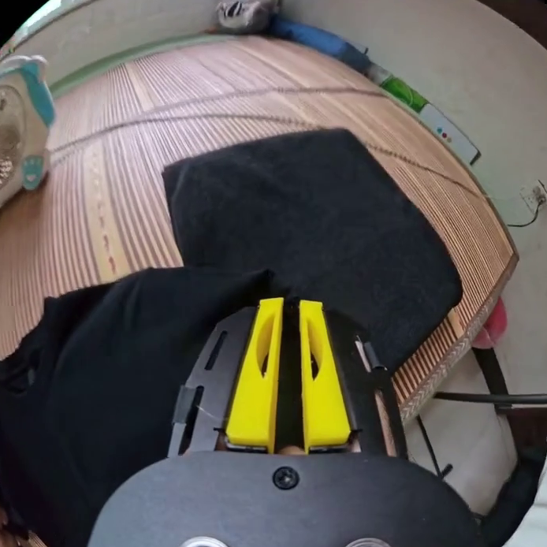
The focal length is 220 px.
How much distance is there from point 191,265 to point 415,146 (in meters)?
0.68

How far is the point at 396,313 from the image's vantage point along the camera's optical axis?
25.1 centimetres

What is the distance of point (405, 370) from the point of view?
0.889ft

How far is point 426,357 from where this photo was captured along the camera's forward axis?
0.940 feet

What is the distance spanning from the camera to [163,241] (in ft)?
0.94

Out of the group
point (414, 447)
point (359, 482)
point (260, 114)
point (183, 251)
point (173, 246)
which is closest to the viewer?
point (359, 482)

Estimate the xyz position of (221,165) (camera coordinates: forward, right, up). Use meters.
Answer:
(0.276, -0.071, 0.145)

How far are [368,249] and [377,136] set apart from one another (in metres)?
0.41

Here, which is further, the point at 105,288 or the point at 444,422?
the point at 444,422

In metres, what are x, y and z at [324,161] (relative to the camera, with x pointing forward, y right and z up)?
(0.318, 0.074, 0.176)

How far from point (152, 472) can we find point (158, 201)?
1.144ft

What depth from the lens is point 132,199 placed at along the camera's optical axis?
307mm

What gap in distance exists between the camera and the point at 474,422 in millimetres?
792

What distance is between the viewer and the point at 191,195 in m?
0.25

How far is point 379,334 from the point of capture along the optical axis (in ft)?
0.77

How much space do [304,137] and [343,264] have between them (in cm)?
22.1

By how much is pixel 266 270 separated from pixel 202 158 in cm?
17.9

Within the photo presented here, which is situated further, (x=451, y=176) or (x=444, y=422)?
(x=444, y=422)

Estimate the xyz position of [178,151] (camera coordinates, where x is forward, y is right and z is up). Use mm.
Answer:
(356, -173, 224)

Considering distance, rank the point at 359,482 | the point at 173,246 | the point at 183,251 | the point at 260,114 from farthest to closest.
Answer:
the point at 260,114
the point at 173,246
the point at 183,251
the point at 359,482

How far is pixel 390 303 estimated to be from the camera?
0.26 metres

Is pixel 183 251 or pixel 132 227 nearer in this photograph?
pixel 183 251

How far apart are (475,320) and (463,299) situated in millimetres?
62
